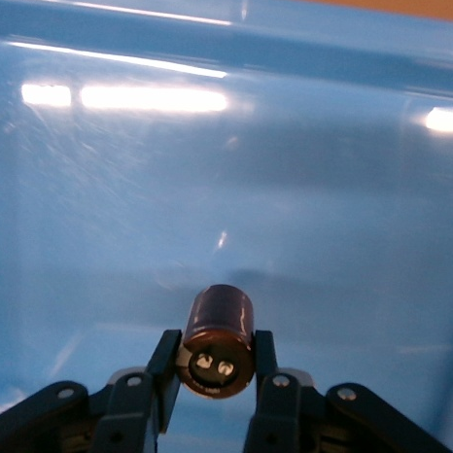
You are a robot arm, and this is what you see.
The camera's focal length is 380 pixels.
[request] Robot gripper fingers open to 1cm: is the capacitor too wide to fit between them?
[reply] yes
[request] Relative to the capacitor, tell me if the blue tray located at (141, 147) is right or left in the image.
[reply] left
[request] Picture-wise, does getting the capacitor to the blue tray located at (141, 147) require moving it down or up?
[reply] up
